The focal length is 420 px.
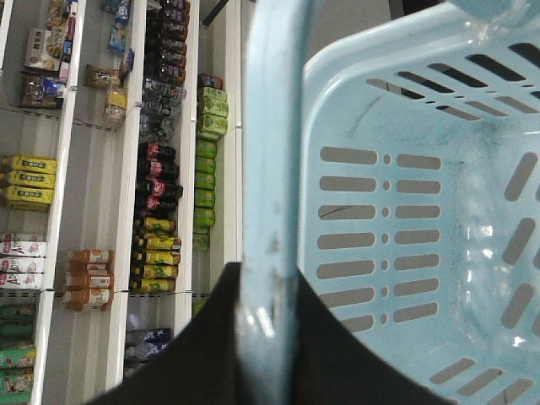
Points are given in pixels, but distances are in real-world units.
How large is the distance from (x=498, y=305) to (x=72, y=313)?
6.120 feet

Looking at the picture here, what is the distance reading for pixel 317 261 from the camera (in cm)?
27.5

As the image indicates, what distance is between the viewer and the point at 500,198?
11.80 inches

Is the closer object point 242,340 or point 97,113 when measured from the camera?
point 242,340

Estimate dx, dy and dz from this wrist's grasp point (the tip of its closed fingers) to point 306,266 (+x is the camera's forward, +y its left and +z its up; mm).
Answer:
(155, -30, -23)

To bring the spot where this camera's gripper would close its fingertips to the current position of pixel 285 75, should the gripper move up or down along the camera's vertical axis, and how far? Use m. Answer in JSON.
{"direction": "up", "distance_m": 0.054}

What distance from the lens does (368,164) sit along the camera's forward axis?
270 mm

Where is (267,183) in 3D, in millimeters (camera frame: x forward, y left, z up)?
(90, -1, 0)

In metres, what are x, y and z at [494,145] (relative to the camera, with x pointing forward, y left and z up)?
(0.289, -0.160, 0.027)

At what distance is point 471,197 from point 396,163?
6.9cm

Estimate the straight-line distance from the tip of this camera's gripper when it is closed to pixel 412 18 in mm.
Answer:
126

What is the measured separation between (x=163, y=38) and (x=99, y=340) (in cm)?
147.7

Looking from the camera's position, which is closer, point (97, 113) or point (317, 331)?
point (317, 331)

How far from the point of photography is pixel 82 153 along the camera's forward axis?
79.11 inches

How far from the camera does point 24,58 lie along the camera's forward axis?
1.934m

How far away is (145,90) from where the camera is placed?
80.84 inches

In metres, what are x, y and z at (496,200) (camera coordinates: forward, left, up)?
(0.303, -0.169, -0.011)

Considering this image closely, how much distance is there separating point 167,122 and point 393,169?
6.700 ft

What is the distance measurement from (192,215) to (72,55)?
0.859 metres

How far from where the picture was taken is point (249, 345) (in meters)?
0.080

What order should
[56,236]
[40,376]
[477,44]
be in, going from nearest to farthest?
[477,44], [40,376], [56,236]

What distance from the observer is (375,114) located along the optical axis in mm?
246

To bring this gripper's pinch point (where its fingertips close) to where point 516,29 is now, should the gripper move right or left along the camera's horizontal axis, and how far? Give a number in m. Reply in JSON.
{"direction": "right", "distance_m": 0.091}

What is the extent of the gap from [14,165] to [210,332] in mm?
1831

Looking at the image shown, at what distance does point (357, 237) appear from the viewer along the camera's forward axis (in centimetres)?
26.8

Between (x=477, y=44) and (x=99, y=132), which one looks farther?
(x=99, y=132)

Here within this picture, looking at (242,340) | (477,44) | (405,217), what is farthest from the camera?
(405,217)
